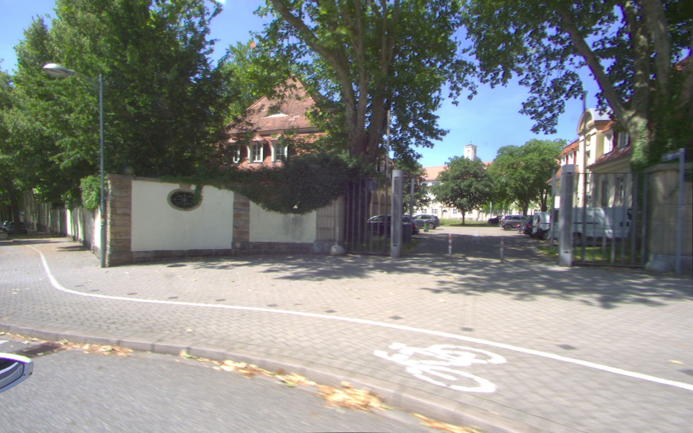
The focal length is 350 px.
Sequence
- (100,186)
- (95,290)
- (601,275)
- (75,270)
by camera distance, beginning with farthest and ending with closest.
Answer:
1. (100,186)
2. (75,270)
3. (601,275)
4. (95,290)

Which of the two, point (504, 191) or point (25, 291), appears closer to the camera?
point (25, 291)

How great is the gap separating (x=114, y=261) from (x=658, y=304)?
542 inches

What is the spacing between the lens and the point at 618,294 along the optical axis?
270 inches

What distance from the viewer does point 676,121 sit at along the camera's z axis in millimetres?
11454

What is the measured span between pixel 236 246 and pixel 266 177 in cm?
275

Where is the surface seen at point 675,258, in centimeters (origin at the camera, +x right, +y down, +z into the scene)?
(899, 93, 969)

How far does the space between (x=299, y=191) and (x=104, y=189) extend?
7.70 metres

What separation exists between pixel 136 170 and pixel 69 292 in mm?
6760

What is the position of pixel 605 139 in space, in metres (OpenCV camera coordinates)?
(18.84, -5.89, 25.81)

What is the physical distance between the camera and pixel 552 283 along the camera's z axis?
8.02 m

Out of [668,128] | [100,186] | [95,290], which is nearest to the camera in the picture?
[95,290]

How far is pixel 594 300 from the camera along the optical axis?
6335 mm

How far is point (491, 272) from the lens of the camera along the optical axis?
9707 mm

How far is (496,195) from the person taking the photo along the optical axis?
165ft

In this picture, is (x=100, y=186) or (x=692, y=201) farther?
(x=100, y=186)

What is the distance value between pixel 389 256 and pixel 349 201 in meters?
2.64

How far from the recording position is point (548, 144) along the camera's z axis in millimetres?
56012

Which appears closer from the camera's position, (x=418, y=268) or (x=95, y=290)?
(x=95, y=290)

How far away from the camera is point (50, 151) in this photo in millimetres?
15936

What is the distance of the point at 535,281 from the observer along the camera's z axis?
8293mm

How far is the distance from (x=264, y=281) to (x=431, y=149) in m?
14.4

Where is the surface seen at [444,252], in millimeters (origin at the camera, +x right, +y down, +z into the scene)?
(4028, 1187, 14681)
